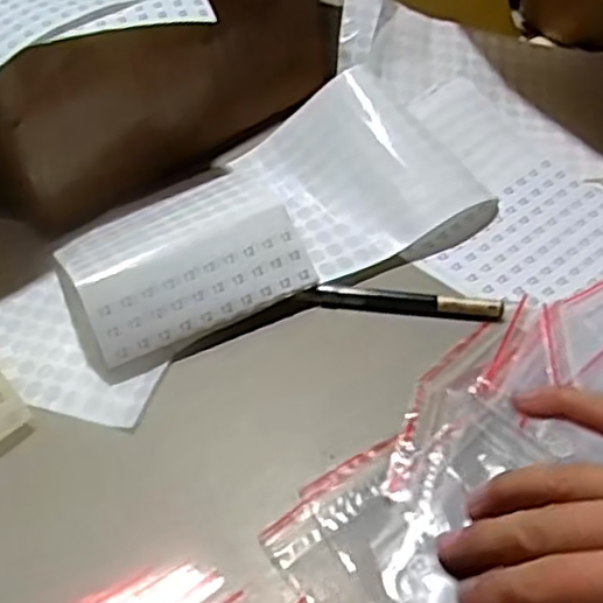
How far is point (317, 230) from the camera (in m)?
0.453
